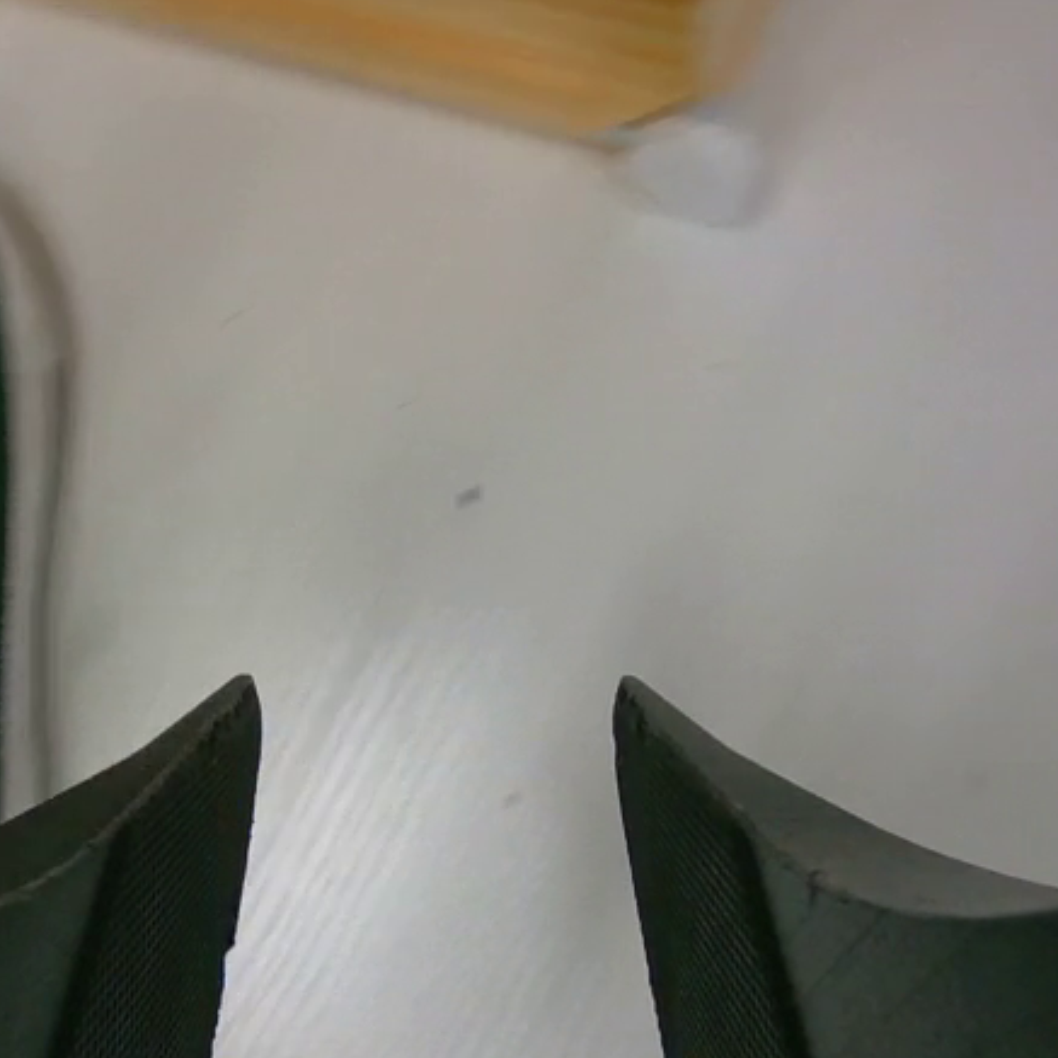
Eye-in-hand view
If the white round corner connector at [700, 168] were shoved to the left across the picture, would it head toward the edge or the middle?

the middle

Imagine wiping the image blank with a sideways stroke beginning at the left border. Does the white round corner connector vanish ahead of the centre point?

no

